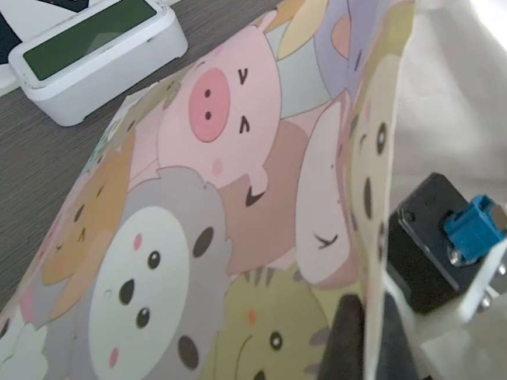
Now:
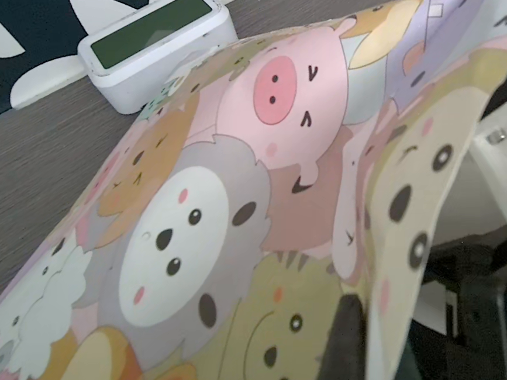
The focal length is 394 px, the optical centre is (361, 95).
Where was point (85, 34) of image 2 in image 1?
[17, 42]
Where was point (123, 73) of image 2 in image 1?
[60, 84]
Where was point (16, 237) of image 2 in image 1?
out of view
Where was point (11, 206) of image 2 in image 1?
out of view
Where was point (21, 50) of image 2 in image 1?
out of view
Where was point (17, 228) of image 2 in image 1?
out of view
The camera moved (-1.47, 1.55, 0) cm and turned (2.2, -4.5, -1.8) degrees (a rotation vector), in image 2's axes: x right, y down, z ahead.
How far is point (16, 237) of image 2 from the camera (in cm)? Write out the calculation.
In image 1: out of view, so can't triangulate
Depth by eye ≈ 31.5 cm
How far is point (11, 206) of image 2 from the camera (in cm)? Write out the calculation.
In image 1: out of view, so can't triangulate
Depth by eye ≈ 33.0 cm
